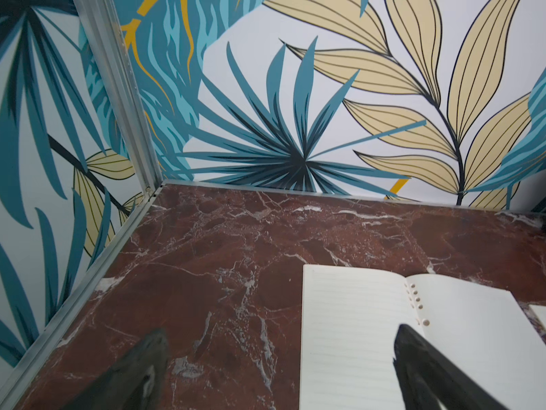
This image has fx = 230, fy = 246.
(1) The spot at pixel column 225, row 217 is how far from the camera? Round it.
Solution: roughly 0.40 m
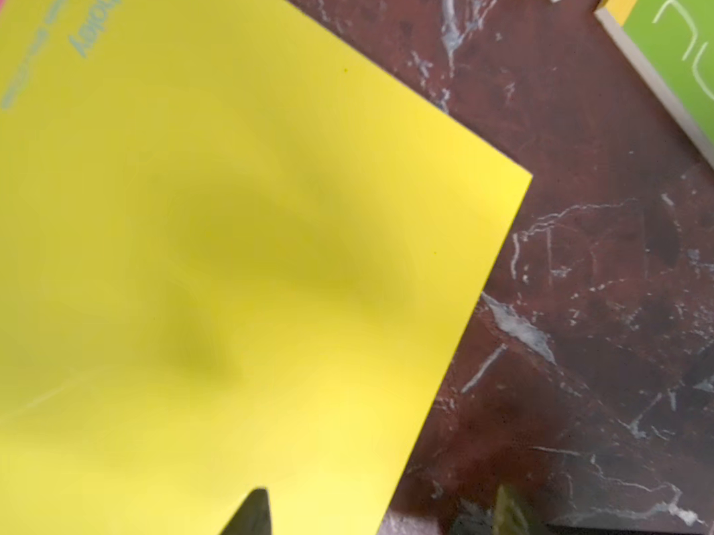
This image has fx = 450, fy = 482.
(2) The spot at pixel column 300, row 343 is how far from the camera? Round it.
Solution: roughly 0.13 m
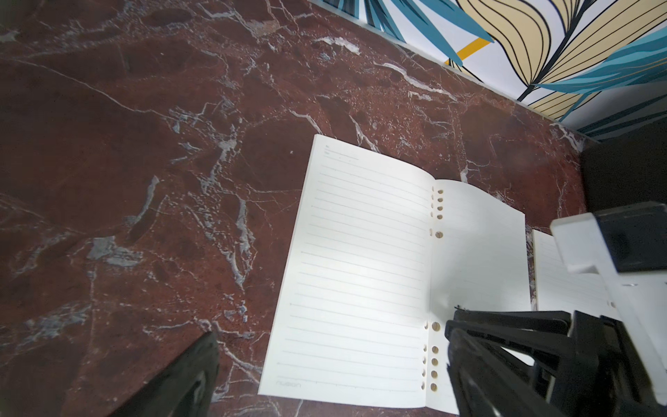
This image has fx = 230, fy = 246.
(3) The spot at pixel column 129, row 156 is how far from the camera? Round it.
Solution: roughly 0.18 m
